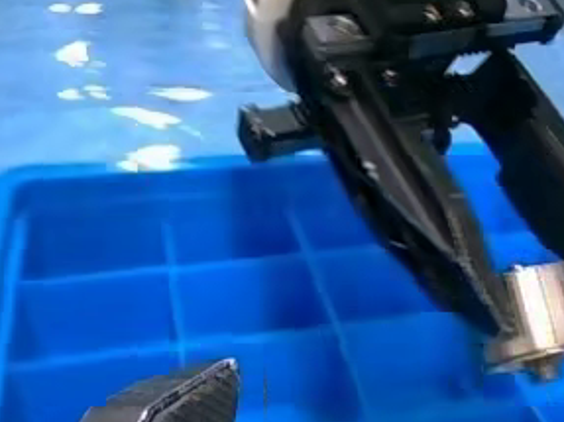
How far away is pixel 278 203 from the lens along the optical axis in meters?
0.321

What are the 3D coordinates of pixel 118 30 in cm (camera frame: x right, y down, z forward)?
(-13.3, -14.8, 69.8)

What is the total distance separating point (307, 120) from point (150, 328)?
0.387 feet

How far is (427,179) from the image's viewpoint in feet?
0.566

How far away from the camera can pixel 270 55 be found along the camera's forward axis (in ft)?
0.697

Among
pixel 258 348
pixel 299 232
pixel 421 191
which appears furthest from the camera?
pixel 299 232

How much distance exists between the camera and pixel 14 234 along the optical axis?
299mm

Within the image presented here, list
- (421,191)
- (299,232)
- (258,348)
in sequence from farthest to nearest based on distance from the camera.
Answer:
(299,232) > (258,348) > (421,191)

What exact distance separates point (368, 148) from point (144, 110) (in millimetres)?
384

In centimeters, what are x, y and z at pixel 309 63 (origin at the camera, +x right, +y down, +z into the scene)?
(0.7, -3.5, 19.3)

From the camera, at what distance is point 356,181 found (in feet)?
0.613

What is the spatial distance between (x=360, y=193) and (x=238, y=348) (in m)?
0.092

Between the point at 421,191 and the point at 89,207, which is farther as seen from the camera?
the point at 89,207

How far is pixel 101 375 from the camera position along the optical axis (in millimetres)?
256

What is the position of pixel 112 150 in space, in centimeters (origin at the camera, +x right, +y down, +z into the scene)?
(-9.8, -3.4, 48.7)

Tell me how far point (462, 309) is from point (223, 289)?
0.135 meters

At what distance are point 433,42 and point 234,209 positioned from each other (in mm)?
143

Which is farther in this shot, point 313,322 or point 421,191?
point 313,322

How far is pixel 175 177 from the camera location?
311 mm

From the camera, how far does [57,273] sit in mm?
313

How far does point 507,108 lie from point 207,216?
141 mm

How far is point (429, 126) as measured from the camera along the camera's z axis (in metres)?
0.216
